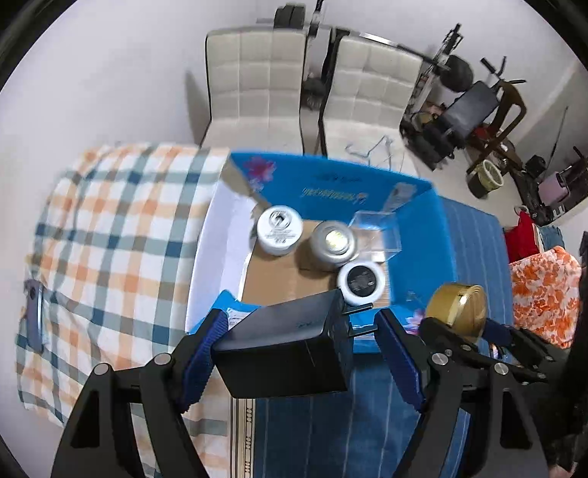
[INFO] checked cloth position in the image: 107,236
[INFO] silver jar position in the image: 333,241
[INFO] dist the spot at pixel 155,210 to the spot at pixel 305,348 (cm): 42.3
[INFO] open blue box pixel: 336,182
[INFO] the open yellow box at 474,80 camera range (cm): Can't see any open yellow box.
